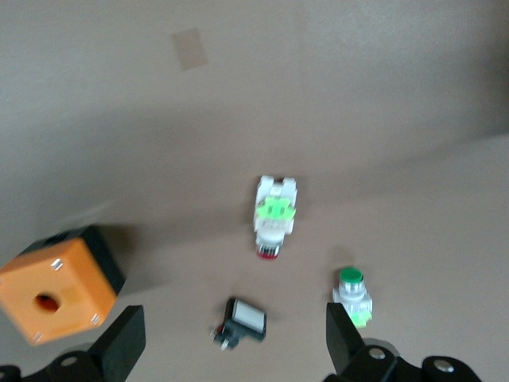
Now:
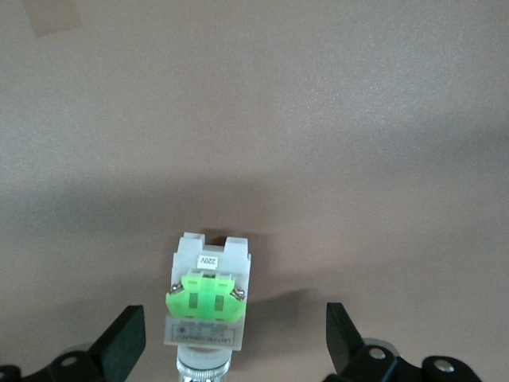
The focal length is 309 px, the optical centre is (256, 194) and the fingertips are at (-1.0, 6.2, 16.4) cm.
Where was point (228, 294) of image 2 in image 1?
[287, 206]
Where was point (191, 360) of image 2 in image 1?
[266, 238]
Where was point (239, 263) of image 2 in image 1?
[291, 191]
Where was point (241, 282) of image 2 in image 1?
[292, 201]
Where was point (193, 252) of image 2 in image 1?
[268, 186]
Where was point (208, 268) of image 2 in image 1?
[276, 194]
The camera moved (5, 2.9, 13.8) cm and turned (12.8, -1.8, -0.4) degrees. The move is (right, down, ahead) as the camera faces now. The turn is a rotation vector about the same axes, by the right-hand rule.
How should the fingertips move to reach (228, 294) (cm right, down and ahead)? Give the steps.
In image 1: (287, 206)
Lens distortion: small
Without the rotation = (287, 206) rotated by (-12.8, 1.8, 0.4) degrees = (298, 277)
Shift in x = 298 − 228 = 70 px
Pixels from centre = 298 − 256 = 42 px
Depth = (focal length × move right − pixels from centre × move ahead) / shift = (309 × 5 − 42 × 13.8) / 70 = (1545 − 579.6) / 70 = 965.4 / 70 = 13.8 cm
Right of the camera = (x − centre x) × depth / focal length = (228 − 256) × 13.8 / 309 = -1.3 cm
Down from the camera = (y − centre y) × depth / focal length = (294 − 194) × 13.8 / 309 = 4.5 cm
From the fingertips = (right, down, depth) − fingertips = (-1.3, 4.5, 13.8) − (-1.0, 6.2, 16.4) = (-0.3, -1.7, -2.6) cm
Between the fingers? no
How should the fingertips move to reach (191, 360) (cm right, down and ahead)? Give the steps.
In image 1: (266, 238)
Lens distortion: small
Without the rotation = (266, 238) rotated by (-12.8, 1.8, 0.4) degrees = (276, 312)
Shift in x = 276 − 191 = 85 px
Pixels from centre = 276 − 256 = 20 px
Depth = (focal length × move right − pixels from centre × move ahead) / shift = (309 × 5 − 20 × 13.8) / 85 = (1545 − 276) / 85 = 1269 / 85 = 14.9 cm
Right of the camera = (x − centre x) × depth / focal length = (191 − 256) × 14.9 / 309 = -3.1 cm
Down from the camera = (y − centre y) × depth / focal length = (360 − 194) × 14.9 / 309 = 8.0 cm
From the fingertips = (right, down, depth) − fingertips = (-3.1, 8.0, 14.9) − (-1.0, 6.2, 16.4) = (-2.1, 1.8, -1.5) cm
Between the fingers? maybe
